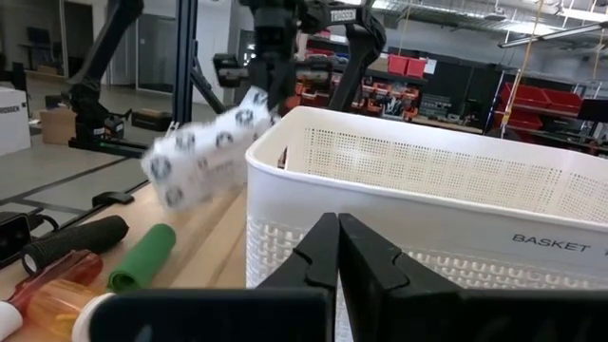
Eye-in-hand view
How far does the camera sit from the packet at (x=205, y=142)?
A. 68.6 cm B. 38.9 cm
B. 38.9 cm
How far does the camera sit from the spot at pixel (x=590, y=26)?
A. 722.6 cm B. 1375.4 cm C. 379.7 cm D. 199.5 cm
C. 379.7 cm
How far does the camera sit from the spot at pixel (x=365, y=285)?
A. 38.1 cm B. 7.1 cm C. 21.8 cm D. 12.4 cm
B. 7.1 cm
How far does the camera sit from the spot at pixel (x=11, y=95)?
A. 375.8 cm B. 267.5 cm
B. 267.5 cm
